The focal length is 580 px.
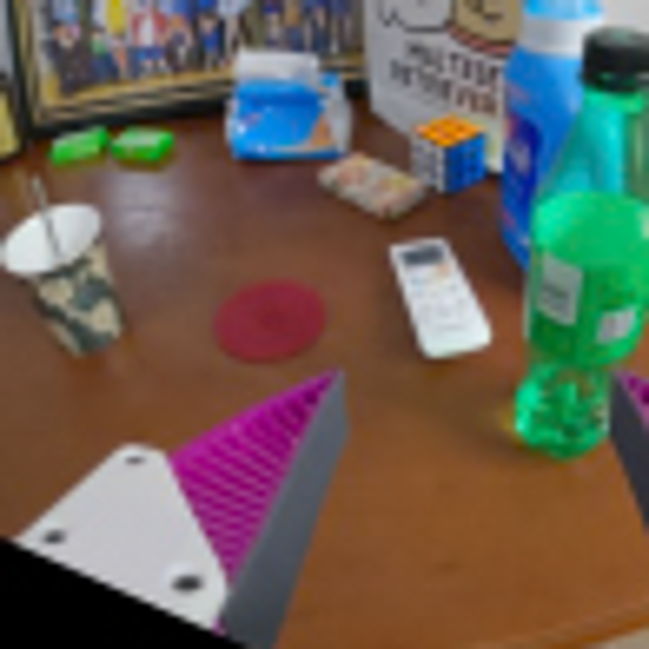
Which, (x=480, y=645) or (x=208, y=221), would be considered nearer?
(x=480, y=645)

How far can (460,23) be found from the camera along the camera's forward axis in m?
0.511

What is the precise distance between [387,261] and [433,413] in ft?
0.559

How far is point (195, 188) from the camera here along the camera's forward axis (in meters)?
0.641

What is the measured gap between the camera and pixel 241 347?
1.471 ft

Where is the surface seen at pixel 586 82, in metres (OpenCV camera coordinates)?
(0.098, -0.090, 0.189)

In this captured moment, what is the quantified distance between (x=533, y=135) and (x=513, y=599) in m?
0.313

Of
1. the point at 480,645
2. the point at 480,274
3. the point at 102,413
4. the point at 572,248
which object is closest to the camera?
the point at 572,248

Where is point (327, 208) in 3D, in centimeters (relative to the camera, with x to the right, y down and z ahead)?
(0.2, -11.6, 57.9)

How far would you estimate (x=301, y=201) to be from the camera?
23.31 inches

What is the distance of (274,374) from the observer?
0.426m

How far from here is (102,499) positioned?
0.338 feet

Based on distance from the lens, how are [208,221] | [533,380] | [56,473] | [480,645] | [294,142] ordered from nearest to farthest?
1. [480,645]
2. [533,380]
3. [56,473]
4. [208,221]
5. [294,142]

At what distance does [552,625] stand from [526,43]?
1.232ft

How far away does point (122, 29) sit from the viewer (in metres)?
0.733

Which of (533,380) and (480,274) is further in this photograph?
(480,274)

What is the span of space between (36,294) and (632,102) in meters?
0.419

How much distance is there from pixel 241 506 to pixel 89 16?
840mm

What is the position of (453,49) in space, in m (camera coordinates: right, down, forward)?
(0.127, -0.280, 0.535)

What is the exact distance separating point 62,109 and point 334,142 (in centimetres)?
47.2

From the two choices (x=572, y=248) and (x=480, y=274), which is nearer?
(x=572, y=248)

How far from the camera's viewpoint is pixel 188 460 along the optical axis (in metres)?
0.124

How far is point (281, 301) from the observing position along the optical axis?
0.481 metres
